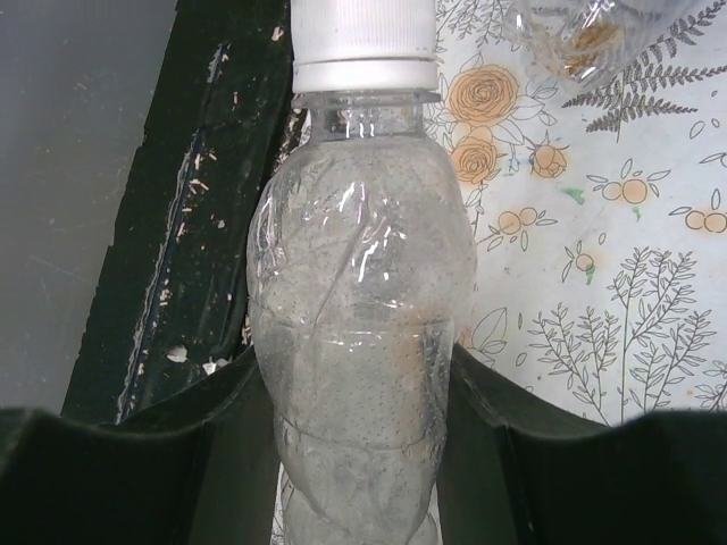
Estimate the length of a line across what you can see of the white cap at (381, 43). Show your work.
True size ≈ 2.8 cm
Edge pixels: (293, 46), (434, 42)
Size in pixels = √((434 - 293)² + (46 - 42)²) = 141 px
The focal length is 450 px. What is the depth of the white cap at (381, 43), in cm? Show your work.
Distance = focal length × true size / size in pixels = 450 × 2.8 / 141 = 8.9 cm
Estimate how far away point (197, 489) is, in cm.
6.1
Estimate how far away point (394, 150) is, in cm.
9.0
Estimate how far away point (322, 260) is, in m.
0.089
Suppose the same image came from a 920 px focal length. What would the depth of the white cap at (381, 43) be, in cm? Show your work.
Distance = focal length × true size / size in pixels = 920 × 2.8 / 141 = 18.3 cm
